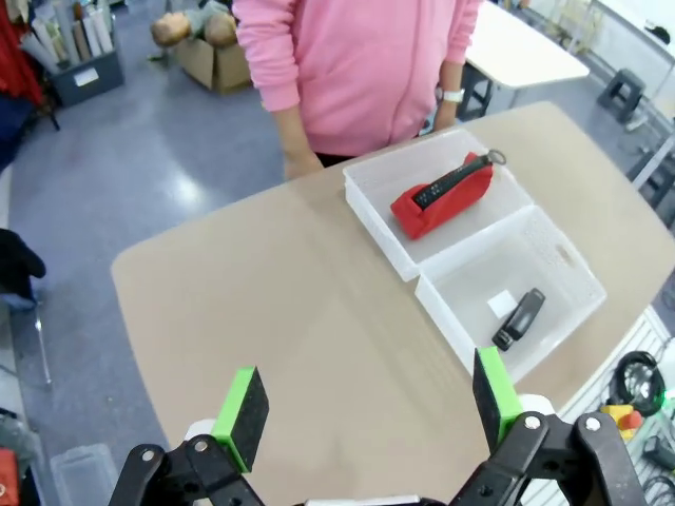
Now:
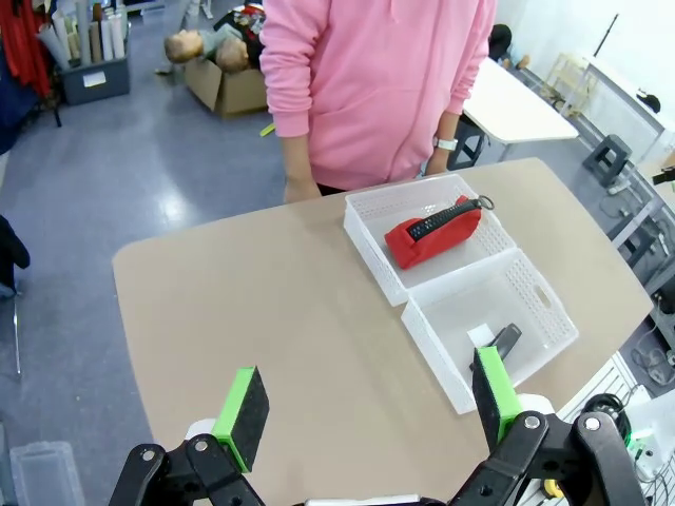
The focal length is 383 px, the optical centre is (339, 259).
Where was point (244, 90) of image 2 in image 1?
[238, 62]
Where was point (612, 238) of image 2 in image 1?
[632, 179]
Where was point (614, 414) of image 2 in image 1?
[647, 373]
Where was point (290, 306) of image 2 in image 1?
[295, 294]
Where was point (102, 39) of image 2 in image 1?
[87, 36]
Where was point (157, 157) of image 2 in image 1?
[160, 144]
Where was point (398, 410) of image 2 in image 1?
[417, 394]
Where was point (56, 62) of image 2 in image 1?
[44, 68]
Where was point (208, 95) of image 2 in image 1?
[203, 73]
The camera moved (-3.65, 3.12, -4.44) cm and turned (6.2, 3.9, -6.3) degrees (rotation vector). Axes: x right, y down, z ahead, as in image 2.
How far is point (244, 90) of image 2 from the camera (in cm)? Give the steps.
Same point in image 1: (238, 62)
Lens distortion: too large to triangulate
Depth ≈ 220.9 cm
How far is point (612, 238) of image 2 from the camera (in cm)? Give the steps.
Same point in image 1: (632, 179)
Lens distortion: too large to triangulate
Depth ≈ 217.1 cm
